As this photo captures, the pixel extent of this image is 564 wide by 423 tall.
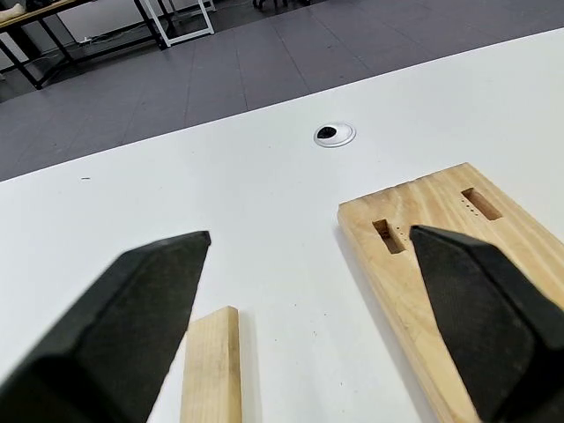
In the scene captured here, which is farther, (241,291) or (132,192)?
(132,192)

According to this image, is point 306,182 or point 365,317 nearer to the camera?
point 365,317

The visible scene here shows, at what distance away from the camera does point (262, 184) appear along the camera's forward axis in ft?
1.197

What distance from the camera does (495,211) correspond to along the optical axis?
0.226 metres

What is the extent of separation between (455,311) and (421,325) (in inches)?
4.79

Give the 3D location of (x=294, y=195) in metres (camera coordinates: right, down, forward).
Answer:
(0.001, -0.039, 0.340)

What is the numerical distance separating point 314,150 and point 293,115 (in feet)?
0.324

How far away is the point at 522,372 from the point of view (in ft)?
0.166

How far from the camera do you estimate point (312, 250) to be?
0.913ft

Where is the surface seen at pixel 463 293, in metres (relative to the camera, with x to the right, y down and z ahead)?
(0.043, 0.017, 0.068)

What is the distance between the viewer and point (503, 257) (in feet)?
0.213

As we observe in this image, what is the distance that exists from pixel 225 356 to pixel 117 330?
0.541 ft

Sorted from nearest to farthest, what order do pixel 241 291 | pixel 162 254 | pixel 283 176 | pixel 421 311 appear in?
pixel 162 254 < pixel 421 311 < pixel 241 291 < pixel 283 176

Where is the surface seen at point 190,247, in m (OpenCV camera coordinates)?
(-0.033, 0.007, 0.086)

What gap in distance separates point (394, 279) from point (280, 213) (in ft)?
0.531

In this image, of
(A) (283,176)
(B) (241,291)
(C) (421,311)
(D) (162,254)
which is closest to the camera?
(D) (162,254)

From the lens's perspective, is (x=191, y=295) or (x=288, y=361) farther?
(x=288, y=361)

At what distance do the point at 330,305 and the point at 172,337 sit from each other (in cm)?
18.3

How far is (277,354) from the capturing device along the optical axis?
8.68 inches

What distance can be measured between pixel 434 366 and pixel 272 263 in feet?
0.541

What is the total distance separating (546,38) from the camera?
1.521ft

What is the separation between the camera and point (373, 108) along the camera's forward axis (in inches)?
16.75

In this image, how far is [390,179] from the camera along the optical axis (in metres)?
0.328
